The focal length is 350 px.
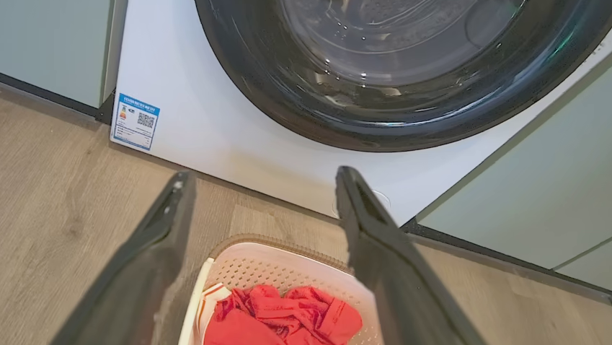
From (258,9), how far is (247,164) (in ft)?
0.97

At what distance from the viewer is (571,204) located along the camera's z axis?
0.74m

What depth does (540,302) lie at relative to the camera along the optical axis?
3.152ft

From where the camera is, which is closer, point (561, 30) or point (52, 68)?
point (561, 30)

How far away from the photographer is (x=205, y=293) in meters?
0.50

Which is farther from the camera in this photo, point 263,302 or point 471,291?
point 471,291

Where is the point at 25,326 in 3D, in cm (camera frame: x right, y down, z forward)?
(-35.1, 19.5, 42.8)

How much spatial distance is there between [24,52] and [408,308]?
64.9cm

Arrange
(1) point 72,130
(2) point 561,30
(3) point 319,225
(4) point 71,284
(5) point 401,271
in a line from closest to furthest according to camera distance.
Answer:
(5) point 401,271
(2) point 561,30
(4) point 71,284
(1) point 72,130
(3) point 319,225

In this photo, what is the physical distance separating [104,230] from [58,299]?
116 mm

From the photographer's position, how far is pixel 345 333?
1.767ft

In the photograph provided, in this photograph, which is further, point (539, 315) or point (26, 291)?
point (539, 315)

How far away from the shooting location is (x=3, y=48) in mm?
483

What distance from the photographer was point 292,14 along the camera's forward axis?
44.1 cm

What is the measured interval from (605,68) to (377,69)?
0.32 m

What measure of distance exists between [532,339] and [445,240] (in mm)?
295

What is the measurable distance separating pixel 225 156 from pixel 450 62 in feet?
1.27

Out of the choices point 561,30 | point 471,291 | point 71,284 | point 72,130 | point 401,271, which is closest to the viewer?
point 401,271

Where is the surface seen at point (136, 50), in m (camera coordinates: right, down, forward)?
(-0.239, -0.172, 0.468)

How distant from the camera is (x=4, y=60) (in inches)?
19.73

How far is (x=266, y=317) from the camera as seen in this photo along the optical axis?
1.676 feet

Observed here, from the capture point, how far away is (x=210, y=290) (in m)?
0.51

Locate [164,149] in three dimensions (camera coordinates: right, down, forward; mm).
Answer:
(-254, -41, 619)
